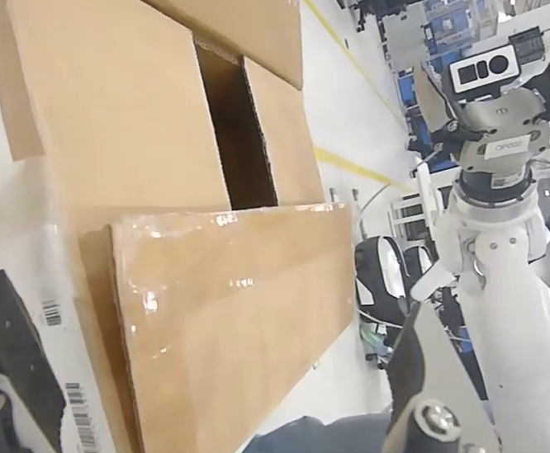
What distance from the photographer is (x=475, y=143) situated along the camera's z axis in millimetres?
373

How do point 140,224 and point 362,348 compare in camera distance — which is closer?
point 140,224

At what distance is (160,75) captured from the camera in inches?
8.00

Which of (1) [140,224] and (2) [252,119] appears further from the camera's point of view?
(2) [252,119]

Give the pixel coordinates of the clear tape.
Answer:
(187, 267)

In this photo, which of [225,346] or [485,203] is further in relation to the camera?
[485,203]

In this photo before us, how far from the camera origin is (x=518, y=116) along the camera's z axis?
36.6 centimetres

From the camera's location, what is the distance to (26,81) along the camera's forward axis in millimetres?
136

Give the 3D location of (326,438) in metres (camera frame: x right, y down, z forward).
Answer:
(0.132, 0.521, 0.931)

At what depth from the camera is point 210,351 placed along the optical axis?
17.3 centimetres

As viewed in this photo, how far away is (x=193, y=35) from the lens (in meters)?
0.265

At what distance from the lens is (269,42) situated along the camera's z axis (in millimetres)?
343

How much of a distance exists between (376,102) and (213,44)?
19.306 feet

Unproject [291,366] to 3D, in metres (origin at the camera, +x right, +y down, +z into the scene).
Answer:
(0.011, 0.089, 0.245)

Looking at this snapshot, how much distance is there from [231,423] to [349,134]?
13.589 ft

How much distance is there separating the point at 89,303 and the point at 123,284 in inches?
0.72

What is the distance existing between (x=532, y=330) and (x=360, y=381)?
8.934 feet

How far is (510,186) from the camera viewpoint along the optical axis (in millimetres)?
399
